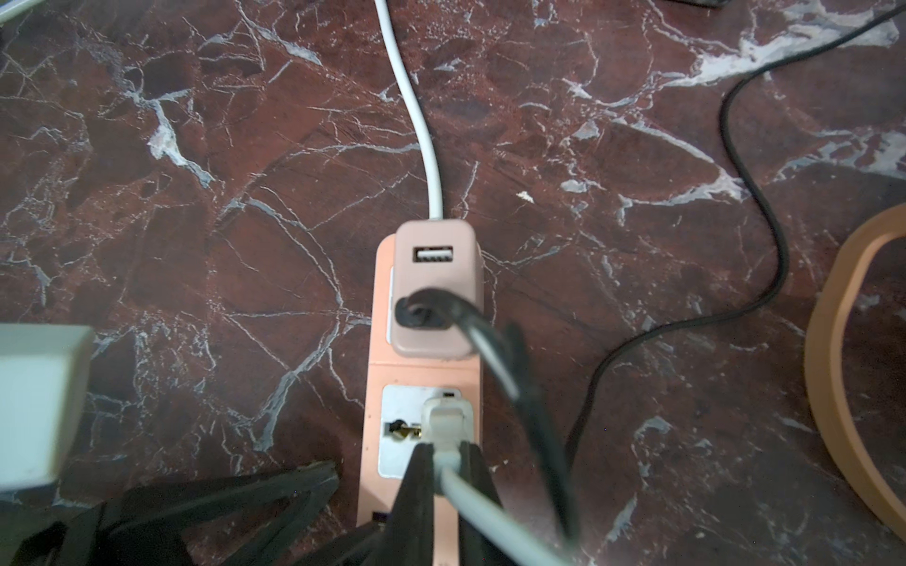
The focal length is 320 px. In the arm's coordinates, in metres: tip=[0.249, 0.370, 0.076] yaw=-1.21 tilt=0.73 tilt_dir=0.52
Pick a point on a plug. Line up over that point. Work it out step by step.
Plug: pixel (435, 246)
Going straight down, the gripper lands at: (447, 460)
Error right in the image ≈ -0.002 m
Error up in the image ≈ 0.060 m
Image right, in the arm's axes = (cos(yaw), sin(yaw)) = (cos(-1.21), sin(-1.21)) = (0.353, -0.936)
Image up, in the arm's axes = (-sin(yaw), cos(yaw)) = (0.936, 0.353)
Move = error right × image right + error up × image up = -0.002 × (0.353, -0.936) + 0.060 × (0.936, 0.353) = (0.055, 0.023) m
New position = tip + move = (0.249, 0.370) + (0.055, 0.023) = (0.304, 0.393) m
Length of the move = √(0.055² + 0.023²) = 0.060 m
Lined up before moving (within 0.02 m)? 0.060 ≥ 0.02, so no
